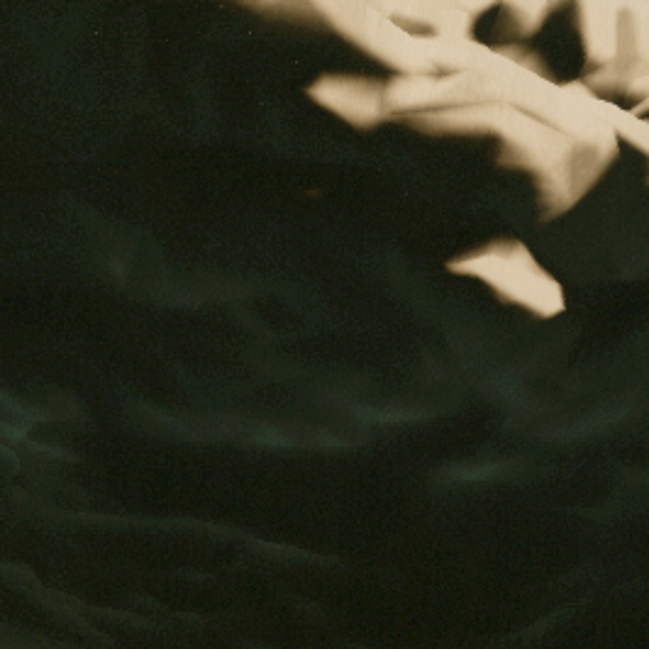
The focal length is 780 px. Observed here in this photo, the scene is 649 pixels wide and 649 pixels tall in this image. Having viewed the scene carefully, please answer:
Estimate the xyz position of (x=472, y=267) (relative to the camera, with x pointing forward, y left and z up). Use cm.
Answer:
(658, -122, 46)

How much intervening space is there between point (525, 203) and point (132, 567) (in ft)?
23.5

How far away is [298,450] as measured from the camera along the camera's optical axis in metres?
9.51

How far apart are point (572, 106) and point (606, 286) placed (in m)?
2.05

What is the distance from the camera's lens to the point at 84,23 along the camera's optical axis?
5961 mm

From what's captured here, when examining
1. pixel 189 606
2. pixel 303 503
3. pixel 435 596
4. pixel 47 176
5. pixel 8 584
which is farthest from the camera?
pixel 8 584

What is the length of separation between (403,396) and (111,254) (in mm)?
3290

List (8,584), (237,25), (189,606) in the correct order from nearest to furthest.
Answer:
(237,25) → (189,606) → (8,584)

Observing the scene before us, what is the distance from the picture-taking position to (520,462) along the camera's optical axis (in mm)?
9675

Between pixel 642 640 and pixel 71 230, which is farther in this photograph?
pixel 642 640

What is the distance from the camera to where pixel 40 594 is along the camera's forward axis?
47.1 feet

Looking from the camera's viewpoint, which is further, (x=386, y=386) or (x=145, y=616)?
(x=145, y=616)

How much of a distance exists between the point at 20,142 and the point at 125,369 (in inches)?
102

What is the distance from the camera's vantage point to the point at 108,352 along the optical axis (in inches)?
317

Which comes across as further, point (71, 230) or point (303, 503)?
point (303, 503)

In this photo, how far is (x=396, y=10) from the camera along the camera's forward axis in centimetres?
837

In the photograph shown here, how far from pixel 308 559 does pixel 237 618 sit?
7.10 feet

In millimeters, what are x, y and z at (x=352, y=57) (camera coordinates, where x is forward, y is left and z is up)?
(6054, -203, 2022)

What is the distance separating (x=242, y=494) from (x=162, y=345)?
2.17 meters

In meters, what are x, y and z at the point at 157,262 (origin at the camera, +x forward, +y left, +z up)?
(7.24, 1.56, 0.56)

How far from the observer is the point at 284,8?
5.86 meters

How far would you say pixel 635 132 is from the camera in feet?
21.9

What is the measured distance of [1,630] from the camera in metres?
13.1
